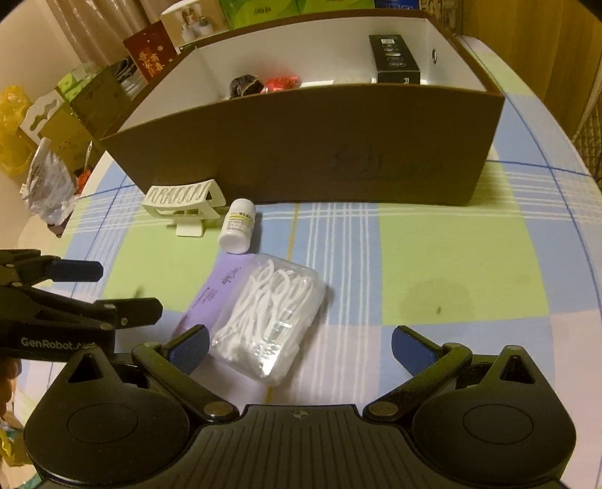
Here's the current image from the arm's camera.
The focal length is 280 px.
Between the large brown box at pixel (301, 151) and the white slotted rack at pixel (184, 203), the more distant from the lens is the white slotted rack.
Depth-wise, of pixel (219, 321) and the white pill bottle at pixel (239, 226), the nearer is pixel (219, 321).
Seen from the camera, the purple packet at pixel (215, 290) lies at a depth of 21.3cm.
